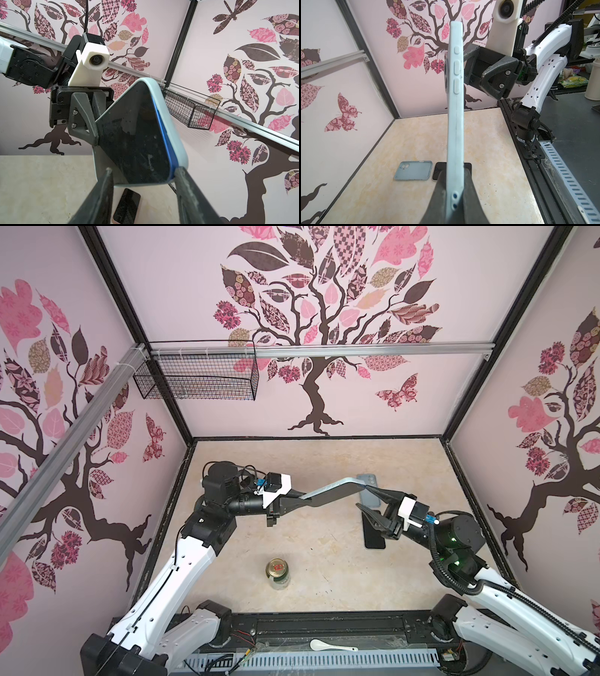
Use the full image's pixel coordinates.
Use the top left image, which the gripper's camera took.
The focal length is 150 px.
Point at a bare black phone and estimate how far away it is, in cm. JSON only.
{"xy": [127, 207], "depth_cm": 53.9}
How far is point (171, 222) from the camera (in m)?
0.558
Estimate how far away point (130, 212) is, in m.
0.522
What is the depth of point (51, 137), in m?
0.717
